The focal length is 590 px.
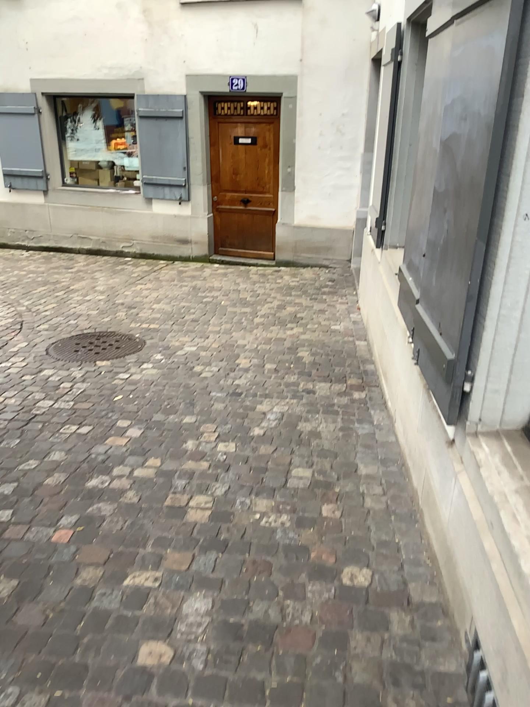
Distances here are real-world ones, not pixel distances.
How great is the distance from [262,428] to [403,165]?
2135 millimetres

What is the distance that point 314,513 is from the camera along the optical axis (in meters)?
2.37

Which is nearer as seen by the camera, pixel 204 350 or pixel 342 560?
pixel 342 560

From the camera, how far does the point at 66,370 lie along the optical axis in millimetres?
4035

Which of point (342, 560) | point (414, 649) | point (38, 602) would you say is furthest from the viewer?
point (342, 560)

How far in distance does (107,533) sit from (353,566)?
946 mm

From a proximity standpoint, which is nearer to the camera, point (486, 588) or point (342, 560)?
point (486, 588)

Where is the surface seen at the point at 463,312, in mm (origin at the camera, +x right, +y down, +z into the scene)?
(633, -107, 1858)

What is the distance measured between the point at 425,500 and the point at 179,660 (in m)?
1.06

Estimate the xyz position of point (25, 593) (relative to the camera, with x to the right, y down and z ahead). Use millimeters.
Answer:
(-802, 832, 1969)

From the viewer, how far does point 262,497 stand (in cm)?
250

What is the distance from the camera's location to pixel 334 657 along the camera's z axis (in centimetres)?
168

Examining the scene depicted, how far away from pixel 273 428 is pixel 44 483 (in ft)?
3.86

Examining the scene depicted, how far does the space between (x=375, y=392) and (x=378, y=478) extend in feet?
3.28

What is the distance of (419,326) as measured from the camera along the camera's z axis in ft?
7.68

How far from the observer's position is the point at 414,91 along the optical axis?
3.76m

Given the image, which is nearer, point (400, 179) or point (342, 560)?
point (342, 560)

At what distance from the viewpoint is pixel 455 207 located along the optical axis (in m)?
1.94

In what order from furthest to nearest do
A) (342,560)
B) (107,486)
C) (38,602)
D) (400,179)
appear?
1. (400,179)
2. (107,486)
3. (342,560)
4. (38,602)

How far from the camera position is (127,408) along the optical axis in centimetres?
343

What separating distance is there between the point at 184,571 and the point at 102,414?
1.51 meters

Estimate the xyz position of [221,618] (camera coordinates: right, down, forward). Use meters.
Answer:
(-0.13, 0.85, 1.83)

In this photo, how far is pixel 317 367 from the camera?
400cm
